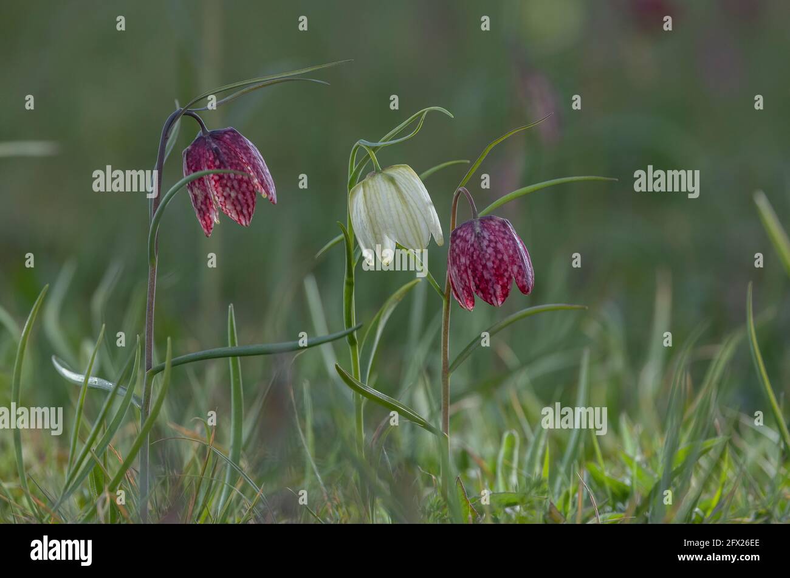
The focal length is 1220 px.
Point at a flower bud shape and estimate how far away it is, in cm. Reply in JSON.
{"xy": [226, 183], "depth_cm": 46.7}
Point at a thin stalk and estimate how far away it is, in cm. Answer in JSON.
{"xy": [149, 307], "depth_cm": 43.5}
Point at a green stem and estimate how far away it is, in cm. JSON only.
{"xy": [447, 361], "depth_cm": 45.2}
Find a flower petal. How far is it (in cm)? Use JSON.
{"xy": [200, 189], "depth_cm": 46.6}
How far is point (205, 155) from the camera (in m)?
0.46
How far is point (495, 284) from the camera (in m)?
0.46
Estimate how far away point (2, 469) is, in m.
0.56
